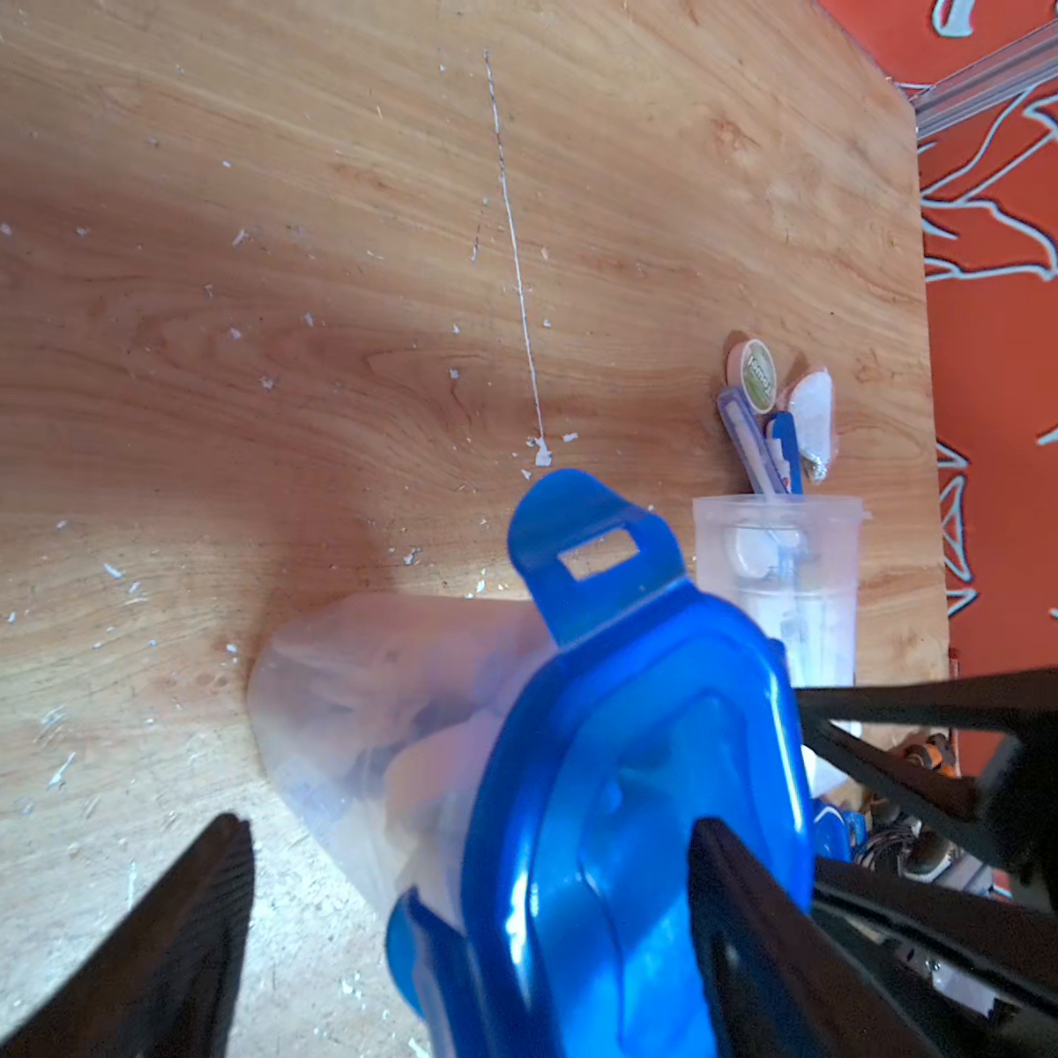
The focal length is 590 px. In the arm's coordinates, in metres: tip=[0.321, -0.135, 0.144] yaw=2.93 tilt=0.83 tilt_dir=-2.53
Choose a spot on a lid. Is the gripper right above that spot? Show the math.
Lid: at (584, 975)
Going straight down, the gripper lands at: (478, 847)
Offset right in the picture ≈ 0.010 m
Offset up in the picture ≈ -0.015 m
Picture right, in the arm's axes = (cos(yaw), sin(yaw)) = (cos(2.93), sin(2.93)) = (-0.978, 0.210)
Picture up, in the arm's axes = (-sin(yaw), cos(yaw)) = (-0.210, -0.978)
Move = offset right · picture right + offset up · picture up = 0.010 · (-0.978, 0.210) + (-0.015) · (-0.210, -0.978) = (-0.007, 0.017) m
New position = tip + move = (0.321, -0.135) + (-0.007, 0.017) = (0.314, -0.118) m
Distance to move = √((-0.007)² + 0.017²) = 0.018 m
Lined up (within 0.02 m)? 0.018 < 0.02, so yes
